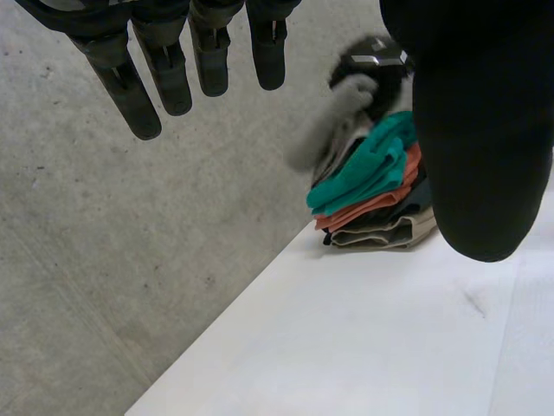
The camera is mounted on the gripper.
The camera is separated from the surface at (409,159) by 0.56 m.
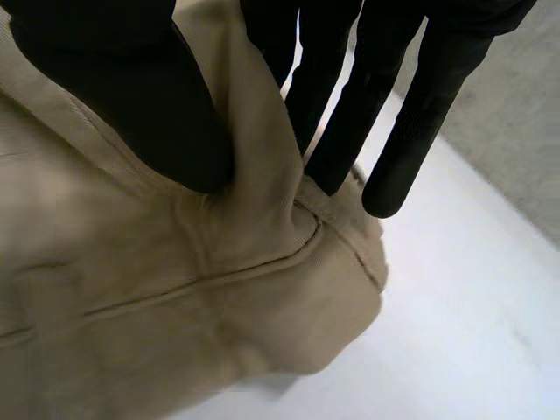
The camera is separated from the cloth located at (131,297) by 0.12 m.
